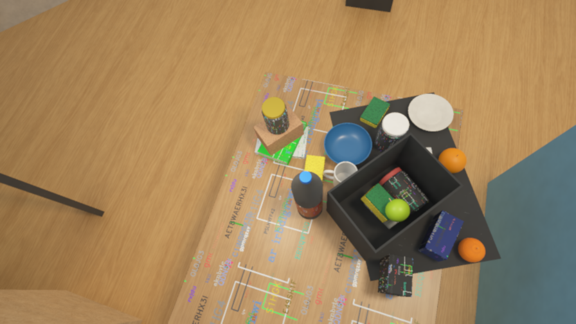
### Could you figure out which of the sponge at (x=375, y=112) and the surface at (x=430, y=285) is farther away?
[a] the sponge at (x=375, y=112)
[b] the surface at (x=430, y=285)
[a]

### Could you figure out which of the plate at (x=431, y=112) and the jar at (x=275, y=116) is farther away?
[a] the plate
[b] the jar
[a]

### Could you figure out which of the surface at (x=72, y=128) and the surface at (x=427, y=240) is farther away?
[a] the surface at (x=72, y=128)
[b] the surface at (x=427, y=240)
[a]

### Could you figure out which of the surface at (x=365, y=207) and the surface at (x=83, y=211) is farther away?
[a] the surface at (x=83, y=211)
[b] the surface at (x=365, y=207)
[a]

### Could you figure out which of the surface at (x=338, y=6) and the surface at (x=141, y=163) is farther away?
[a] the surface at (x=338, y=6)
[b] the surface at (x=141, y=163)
[a]

